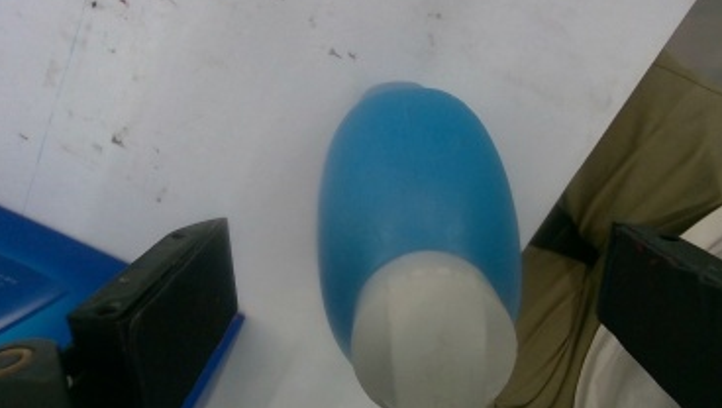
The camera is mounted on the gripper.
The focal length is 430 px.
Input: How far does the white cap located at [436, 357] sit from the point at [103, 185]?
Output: 0.272 meters
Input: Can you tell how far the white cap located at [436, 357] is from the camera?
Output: 0.076 meters
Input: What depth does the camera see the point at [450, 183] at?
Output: 0.096 meters
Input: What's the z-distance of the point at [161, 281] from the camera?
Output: 0.073 meters
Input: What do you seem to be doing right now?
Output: Reaching to grasp a blue bottle.
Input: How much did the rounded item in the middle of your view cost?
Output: Can't tell from the photo.
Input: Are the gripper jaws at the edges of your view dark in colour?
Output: Yes, the gripper jaws are black.
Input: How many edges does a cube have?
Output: Twelve.
